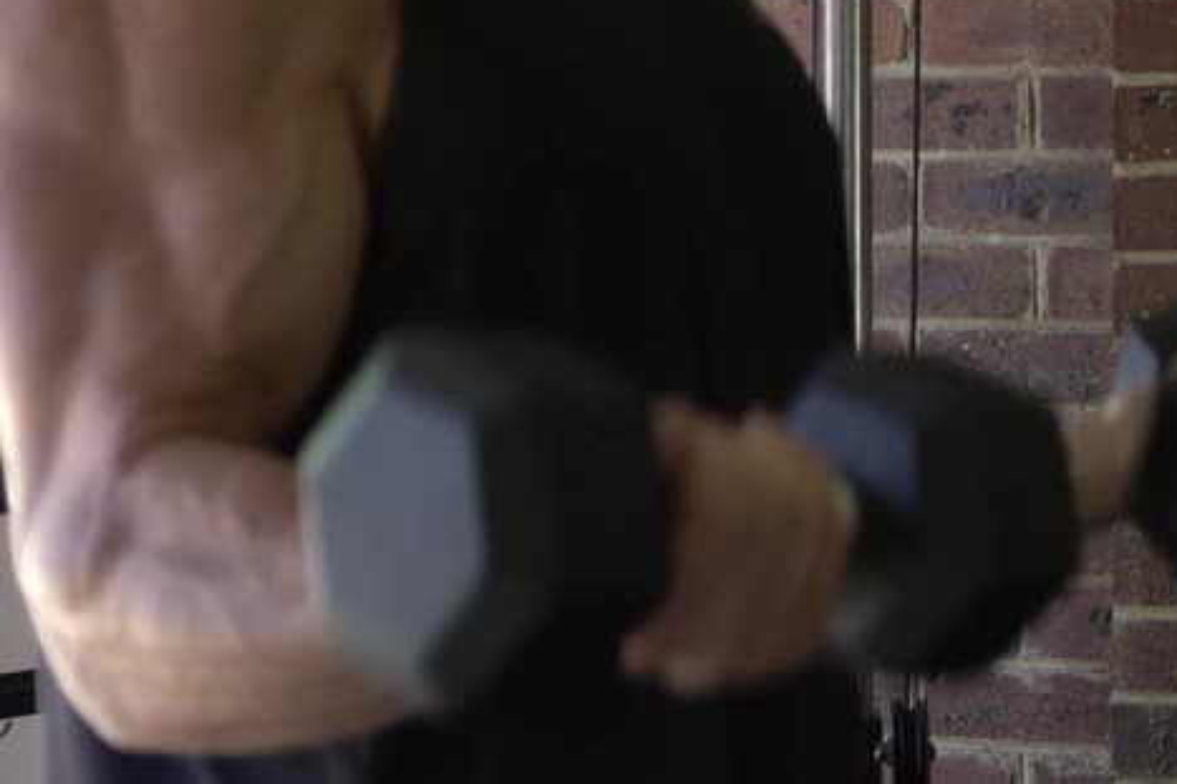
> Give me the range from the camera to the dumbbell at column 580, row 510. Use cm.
approximately 127.8cm
